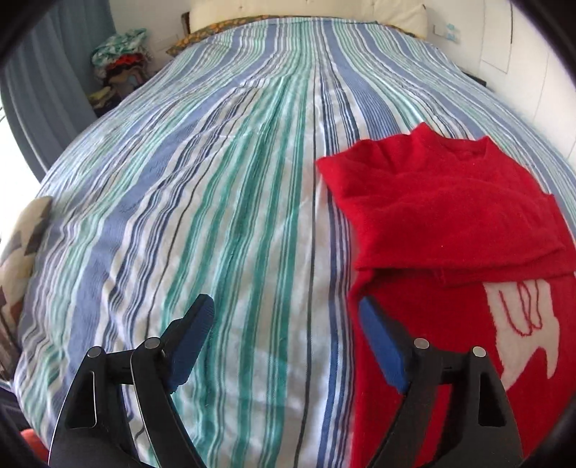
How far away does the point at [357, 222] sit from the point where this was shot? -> 15.6 cm
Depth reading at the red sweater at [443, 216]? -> 15.5 cm
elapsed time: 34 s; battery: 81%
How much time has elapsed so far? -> 34 seconds have elapsed.
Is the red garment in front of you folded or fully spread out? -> Partly folded
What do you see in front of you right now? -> I see a partly folded red garment lying on a bed with a striped blue, green and white cover, with my two black gripper fingers at the bottom of the view.
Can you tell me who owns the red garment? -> Can't tell from the photo
